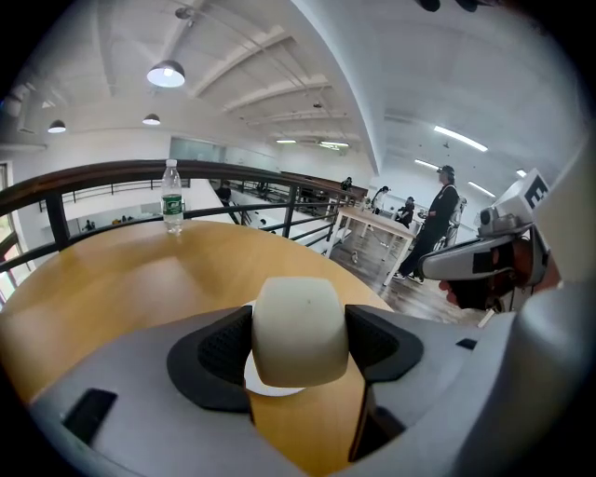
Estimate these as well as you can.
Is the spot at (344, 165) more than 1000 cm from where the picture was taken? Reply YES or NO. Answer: NO
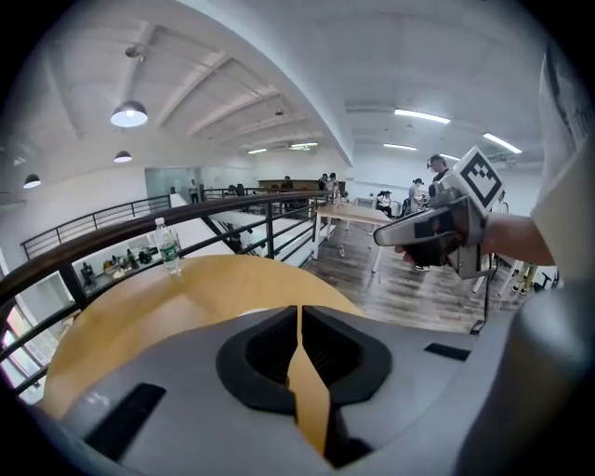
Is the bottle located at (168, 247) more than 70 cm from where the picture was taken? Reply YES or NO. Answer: NO
